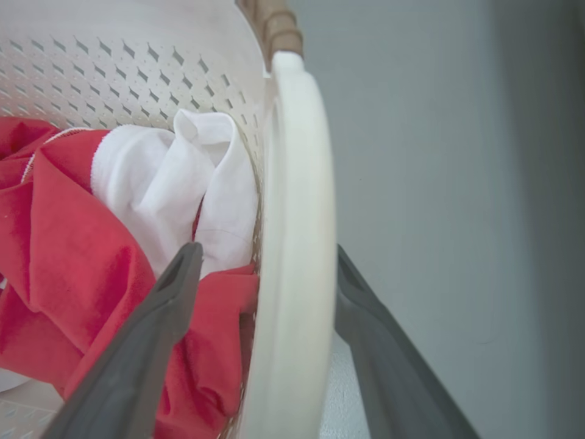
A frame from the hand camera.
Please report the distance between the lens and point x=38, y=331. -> 0.136 meters.
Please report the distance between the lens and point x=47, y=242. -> 0.120 meters.
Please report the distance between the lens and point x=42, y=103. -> 0.158 meters.
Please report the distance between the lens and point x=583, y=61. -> 0.237 meters.
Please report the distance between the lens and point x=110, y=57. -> 0.135 meters.
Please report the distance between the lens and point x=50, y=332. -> 0.139 meters.
